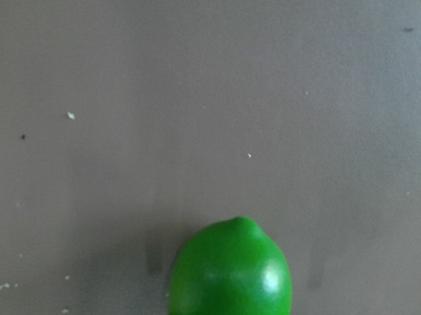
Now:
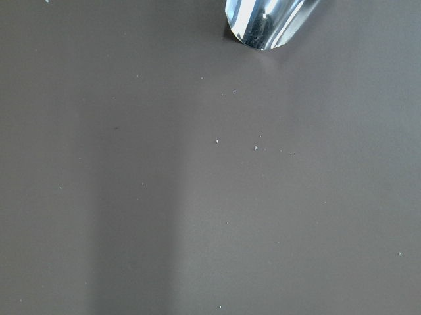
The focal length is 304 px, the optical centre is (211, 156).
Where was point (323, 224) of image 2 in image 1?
out of view
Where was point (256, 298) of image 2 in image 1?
out of view
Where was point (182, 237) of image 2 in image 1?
out of view
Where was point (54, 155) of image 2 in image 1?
[249, 80]
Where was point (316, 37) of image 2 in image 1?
out of view
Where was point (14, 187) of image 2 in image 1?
[139, 145]
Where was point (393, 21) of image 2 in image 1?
out of view
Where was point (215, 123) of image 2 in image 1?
out of view
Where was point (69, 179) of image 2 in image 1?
[271, 140]
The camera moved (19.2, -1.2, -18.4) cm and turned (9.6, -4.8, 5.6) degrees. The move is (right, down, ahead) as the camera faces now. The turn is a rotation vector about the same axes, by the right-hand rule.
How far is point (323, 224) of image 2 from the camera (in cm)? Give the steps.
Match in image 1: out of view, so can't triangulate
Depth ≈ 32.0 cm
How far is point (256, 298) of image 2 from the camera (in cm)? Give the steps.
Match in image 1: out of view, so can't triangulate
Depth ≈ 33.0 cm
